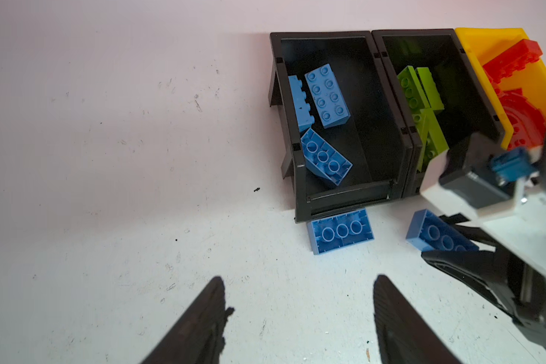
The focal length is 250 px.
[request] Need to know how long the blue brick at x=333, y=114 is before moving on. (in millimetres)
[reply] 68mm
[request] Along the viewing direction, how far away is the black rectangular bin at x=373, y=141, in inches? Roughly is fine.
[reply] 12in
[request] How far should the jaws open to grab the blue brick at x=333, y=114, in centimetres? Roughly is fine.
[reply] 3cm
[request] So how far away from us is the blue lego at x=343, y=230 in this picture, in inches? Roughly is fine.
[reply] 10in
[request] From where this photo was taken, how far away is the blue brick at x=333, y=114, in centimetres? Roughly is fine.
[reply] 29cm
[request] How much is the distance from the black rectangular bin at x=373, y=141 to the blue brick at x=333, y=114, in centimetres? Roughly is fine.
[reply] 6cm
